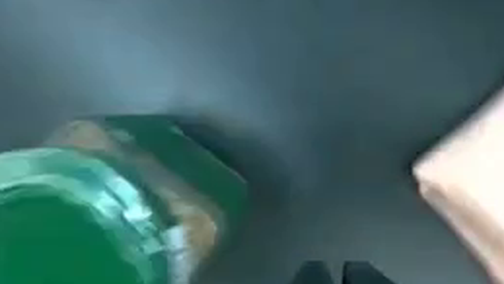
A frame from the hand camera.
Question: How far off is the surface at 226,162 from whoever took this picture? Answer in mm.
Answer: 220 mm.

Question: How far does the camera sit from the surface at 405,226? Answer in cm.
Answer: 21.4 cm.

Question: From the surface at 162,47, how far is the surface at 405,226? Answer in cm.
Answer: 10.3 cm.

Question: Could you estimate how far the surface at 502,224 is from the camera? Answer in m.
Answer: 0.200 m.

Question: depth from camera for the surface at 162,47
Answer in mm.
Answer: 221 mm.

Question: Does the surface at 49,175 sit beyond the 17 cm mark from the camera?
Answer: No.

